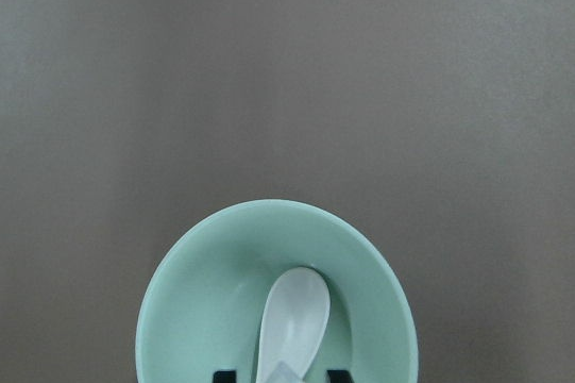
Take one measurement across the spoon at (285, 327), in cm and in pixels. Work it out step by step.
Physical size: about 3.3 cm
Edges: (262, 323), (322, 335)
Apparent size = sqrt((322 - 262)^2 + (335 - 323)^2) = 61 px
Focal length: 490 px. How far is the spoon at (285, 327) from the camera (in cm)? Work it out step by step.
Distance = focal length * physical size / apparent size = 490 * 3.3 / 61 = 26.5 cm
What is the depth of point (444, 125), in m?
0.30
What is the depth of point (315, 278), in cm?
27.5
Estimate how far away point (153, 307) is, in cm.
25.2
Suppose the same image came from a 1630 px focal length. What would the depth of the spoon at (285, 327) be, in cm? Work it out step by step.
Distance = focal length * physical size / apparent size = 1630 * 3.3 / 61 = 88.2 cm
